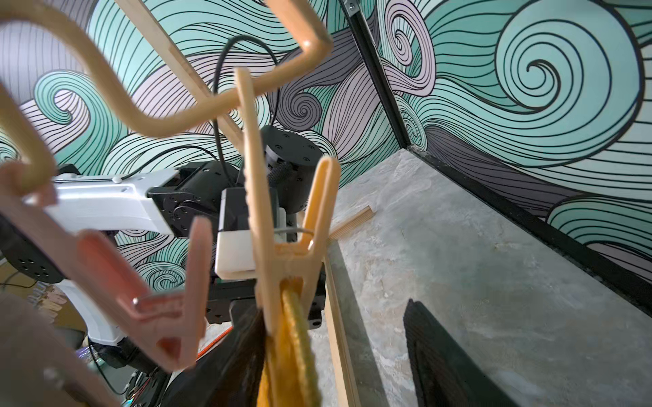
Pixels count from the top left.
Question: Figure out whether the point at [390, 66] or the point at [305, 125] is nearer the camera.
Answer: the point at [390, 66]

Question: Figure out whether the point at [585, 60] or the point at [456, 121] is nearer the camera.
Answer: the point at [585, 60]

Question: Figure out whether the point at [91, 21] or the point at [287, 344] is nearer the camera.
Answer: the point at [287, 344]

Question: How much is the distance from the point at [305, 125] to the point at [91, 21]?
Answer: 52.2 centimetres

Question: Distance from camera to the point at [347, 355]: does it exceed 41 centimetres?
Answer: no

